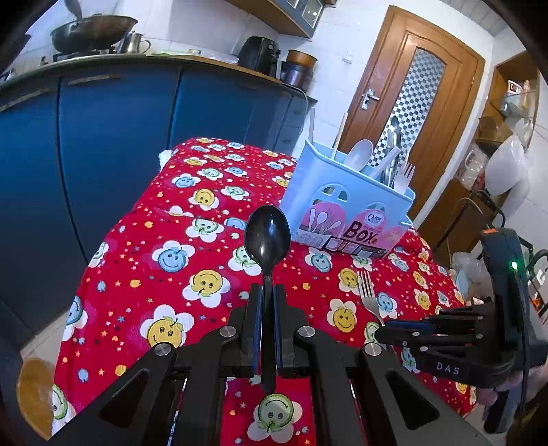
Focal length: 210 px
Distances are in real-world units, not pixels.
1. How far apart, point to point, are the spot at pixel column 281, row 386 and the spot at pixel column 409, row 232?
roughly 17.0 in
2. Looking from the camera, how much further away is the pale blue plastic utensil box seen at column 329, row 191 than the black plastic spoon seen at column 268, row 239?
The pale blue plastic utensil box seen at column 329, row 191 sits 3.0 in further back.
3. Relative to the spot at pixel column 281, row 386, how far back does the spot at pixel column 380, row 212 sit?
That's about 4.2 in.
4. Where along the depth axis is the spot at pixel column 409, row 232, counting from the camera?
I'd say 15.9 in.
